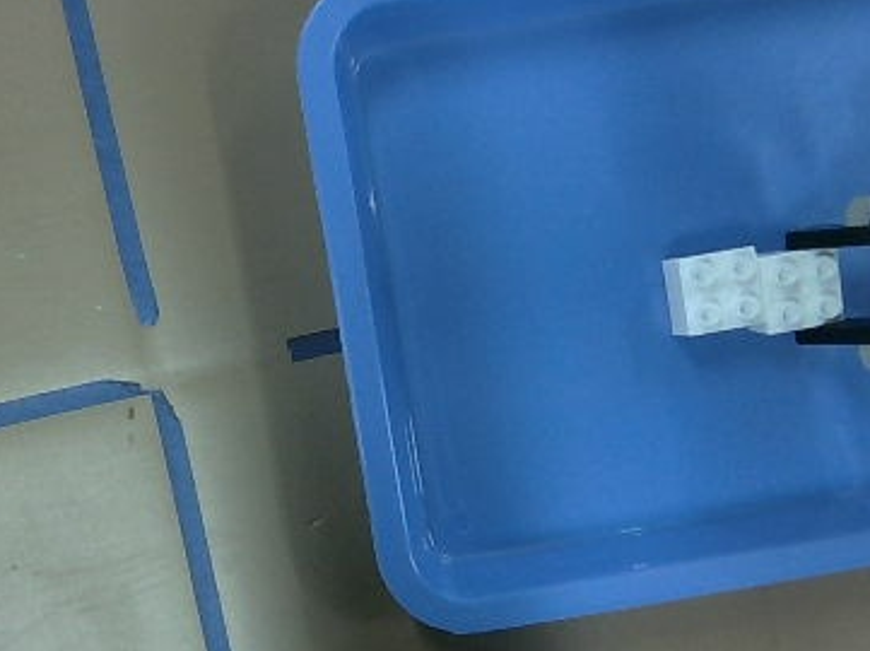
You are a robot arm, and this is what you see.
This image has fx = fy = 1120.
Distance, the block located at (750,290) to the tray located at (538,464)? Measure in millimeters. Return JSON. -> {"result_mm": 111}
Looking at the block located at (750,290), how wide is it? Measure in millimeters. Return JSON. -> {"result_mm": 34}
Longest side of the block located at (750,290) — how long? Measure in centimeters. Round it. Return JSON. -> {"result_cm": 7}
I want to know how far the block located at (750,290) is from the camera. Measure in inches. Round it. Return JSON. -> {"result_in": 18}
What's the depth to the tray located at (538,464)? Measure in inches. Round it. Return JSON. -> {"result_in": 19}
